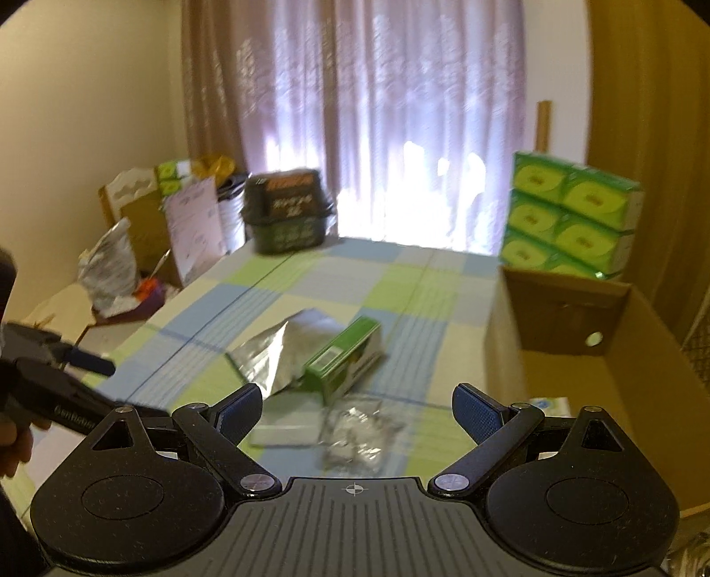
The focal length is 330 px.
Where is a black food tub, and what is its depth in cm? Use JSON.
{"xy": [286, 213], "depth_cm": 65.9}
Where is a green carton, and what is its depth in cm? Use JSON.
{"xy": [344, 357], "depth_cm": 36.6}
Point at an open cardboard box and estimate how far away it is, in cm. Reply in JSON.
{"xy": [573, 320], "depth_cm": 38.5}
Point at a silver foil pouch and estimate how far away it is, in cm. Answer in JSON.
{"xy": [271, 351], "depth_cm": 37.1}
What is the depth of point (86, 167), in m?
1.174
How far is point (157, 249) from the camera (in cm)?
111.7
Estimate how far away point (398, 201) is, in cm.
153.4
